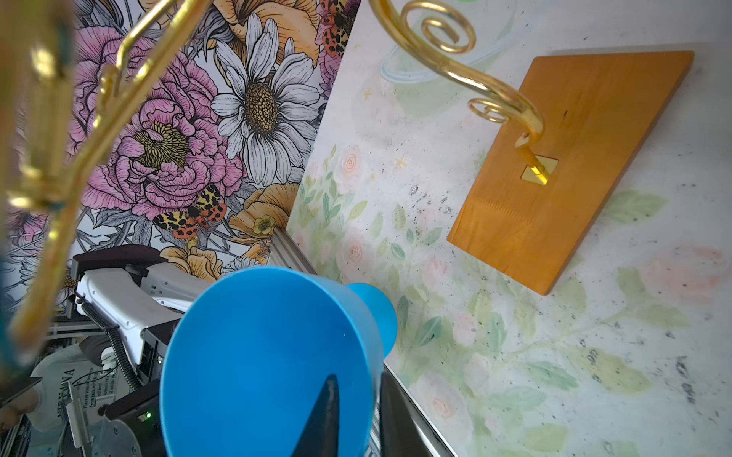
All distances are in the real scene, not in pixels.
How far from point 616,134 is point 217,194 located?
2.360 feet

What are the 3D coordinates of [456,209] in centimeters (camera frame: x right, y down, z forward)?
(13.4, -4.1, 35.0)

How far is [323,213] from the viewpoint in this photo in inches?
23.33

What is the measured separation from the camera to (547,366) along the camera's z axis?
25.9 cm

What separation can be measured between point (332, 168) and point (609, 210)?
1.554 feet

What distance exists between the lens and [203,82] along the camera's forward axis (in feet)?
1.761

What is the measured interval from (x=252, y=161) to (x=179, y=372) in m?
0.635

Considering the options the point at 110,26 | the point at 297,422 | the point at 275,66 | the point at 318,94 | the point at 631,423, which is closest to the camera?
the point at 297,422

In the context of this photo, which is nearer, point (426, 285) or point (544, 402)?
point (544, 402)

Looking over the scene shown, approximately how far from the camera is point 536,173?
0.263 metres

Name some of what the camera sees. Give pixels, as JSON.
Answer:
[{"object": "bowl", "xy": [269, 356]}]

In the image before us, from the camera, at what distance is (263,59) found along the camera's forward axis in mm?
577

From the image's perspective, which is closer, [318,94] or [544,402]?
[544,402]

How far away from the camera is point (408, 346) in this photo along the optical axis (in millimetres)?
383

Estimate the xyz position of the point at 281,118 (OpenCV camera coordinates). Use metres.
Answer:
(-0.198, -0.294, 0.651)

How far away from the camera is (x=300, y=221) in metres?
0.668

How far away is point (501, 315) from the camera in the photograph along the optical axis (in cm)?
29.5

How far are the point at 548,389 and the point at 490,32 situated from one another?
1.350 ft
